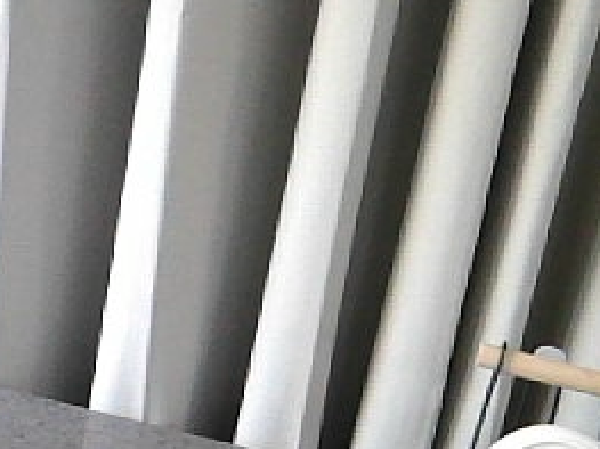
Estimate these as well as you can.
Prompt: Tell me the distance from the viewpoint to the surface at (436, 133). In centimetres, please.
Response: About 73.1 cm from the camera.

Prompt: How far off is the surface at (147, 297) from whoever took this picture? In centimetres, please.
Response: 79.7 cm, roughly.

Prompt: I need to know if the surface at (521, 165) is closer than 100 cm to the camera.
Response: Yes.

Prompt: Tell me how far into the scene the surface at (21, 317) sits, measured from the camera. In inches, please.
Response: Roughly 33.0 in from the viewpoint.

